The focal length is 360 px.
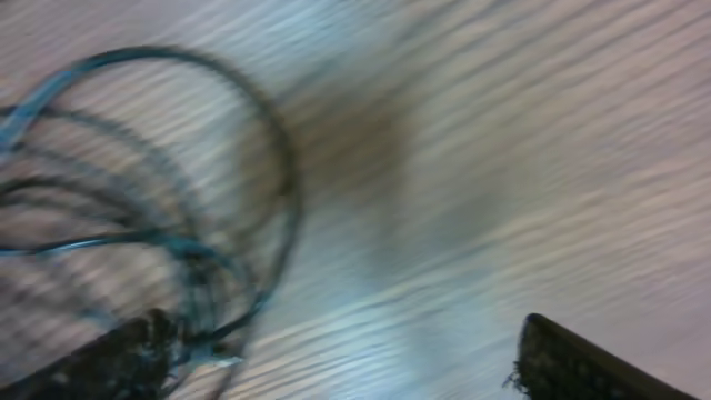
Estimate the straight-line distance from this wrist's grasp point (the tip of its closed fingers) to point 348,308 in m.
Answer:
0.118

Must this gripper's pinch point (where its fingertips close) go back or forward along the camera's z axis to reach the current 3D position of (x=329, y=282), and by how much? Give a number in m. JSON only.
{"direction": "forward", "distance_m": 0.109}

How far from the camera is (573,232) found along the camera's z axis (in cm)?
20.2

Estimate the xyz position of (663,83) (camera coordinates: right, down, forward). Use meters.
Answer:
(0.157, -0.058, 0.180)

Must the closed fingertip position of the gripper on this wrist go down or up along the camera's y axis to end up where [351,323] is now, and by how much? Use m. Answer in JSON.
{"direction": "down", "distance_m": 0.039}

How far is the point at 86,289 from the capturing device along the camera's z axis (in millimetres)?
197

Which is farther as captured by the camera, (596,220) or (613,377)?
(596,220)

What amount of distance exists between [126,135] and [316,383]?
178 millimetres

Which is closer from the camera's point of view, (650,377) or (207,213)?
(650,377)

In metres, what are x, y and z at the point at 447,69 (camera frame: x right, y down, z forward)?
(0.046, -0.062, 0.173)

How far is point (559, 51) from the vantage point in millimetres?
173

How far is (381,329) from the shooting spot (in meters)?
0.215

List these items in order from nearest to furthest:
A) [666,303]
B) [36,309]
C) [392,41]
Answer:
1. [392,41]
2. [36,309]
3. [666,303]

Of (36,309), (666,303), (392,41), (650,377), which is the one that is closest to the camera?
(650,377)

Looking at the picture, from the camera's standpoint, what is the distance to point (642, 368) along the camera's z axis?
0.235 metres

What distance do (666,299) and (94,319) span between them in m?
0.339

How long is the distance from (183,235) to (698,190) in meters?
0.283

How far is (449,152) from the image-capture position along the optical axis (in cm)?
18.5

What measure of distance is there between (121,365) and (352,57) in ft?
0.482

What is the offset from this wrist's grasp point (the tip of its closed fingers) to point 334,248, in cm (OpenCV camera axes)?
(-0.9, -0.8, 10.3)

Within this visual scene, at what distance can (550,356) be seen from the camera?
8.1cm

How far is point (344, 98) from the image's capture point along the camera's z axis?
17.4 cm

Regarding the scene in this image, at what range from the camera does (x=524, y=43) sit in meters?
0.171

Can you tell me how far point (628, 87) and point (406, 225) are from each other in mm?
132

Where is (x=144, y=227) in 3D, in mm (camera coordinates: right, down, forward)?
(-109, 15, 188)

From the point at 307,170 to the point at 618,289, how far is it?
7.82 inches

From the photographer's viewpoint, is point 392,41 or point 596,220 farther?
point 596,220
